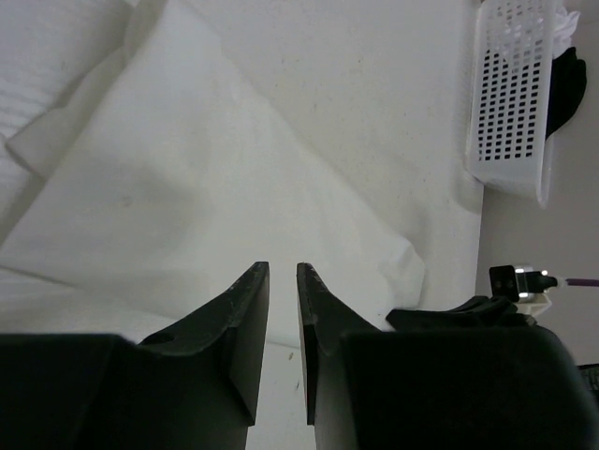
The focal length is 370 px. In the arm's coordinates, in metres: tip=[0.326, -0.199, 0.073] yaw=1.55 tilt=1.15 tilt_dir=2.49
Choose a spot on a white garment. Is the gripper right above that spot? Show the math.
White garment: at (185, 183)
Going straight down, the gripper lands at: (191, 260)
Error right in the image ≈ -0.004 m
Error up in the image ≈ 0.039 m
Image right, in the arm's axes = (cos(yaw), sin(yaw)) = (cos(1.55), sin(1.55)) = (0.021, 1.000)
Image up, in the arm's axes = (-sin(yaw), cos(yaw)) = (-1.000, 0.021)
Move = error right × image right + error up × image up = -0.004 × (0.021, 1.000) + 0.039 × (-1.000, 0.021) = (-0.039, -0.003) m
Goal = tip + move = (0.326, -0.199) + (-0.039, -0.003) = (0.287, -0.202) m
Length of the move = √((-0.039)² + (-0.003)²) = 0.039 m
Lined up (within 0.02 m)? 0.039 ≥ 0.02, so no
